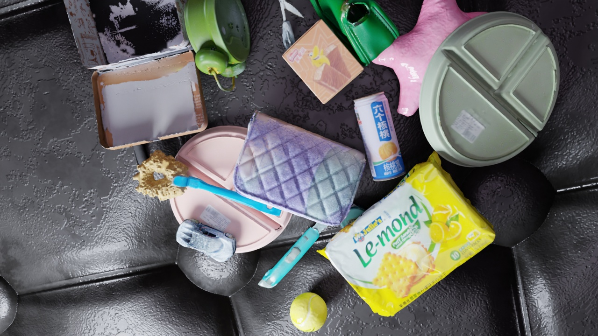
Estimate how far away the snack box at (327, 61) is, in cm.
65.1
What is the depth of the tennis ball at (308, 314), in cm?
74.3
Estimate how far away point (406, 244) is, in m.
0.642
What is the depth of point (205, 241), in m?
0.715
